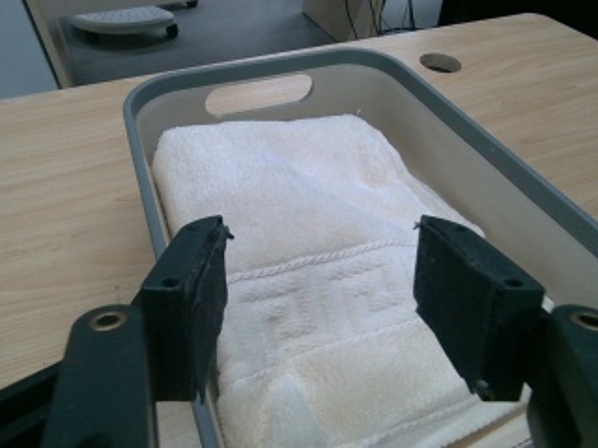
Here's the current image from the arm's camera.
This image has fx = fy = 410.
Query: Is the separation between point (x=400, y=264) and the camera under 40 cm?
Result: Yes
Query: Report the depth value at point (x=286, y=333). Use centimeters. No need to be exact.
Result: 18 cm
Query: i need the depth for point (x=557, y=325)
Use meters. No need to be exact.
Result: 0.07 m
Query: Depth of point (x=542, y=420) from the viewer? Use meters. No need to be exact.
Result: 0.07 m
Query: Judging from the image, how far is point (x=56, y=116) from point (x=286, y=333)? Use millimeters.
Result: 334 mm
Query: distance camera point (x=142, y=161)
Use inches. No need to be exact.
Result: 8 in
